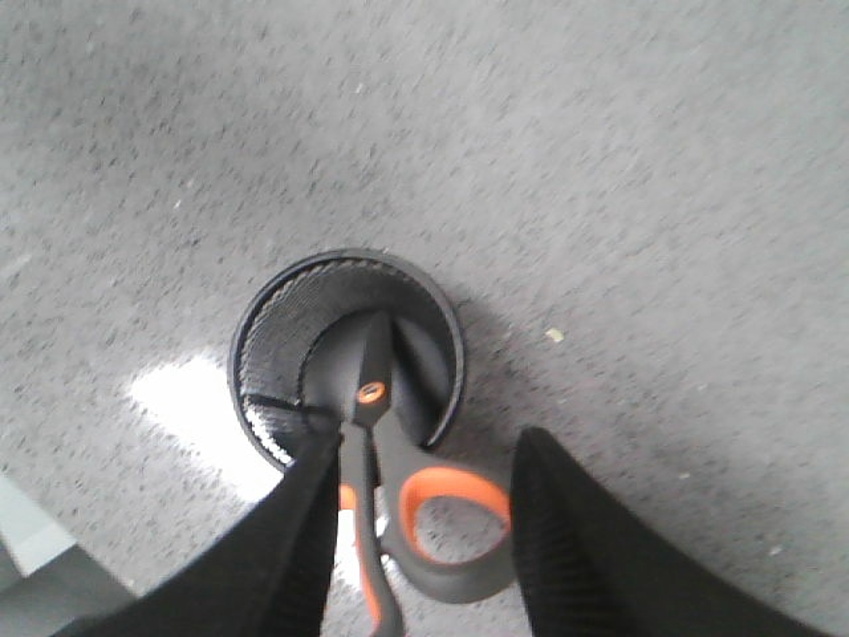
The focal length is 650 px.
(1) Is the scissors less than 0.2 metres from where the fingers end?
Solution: Yes
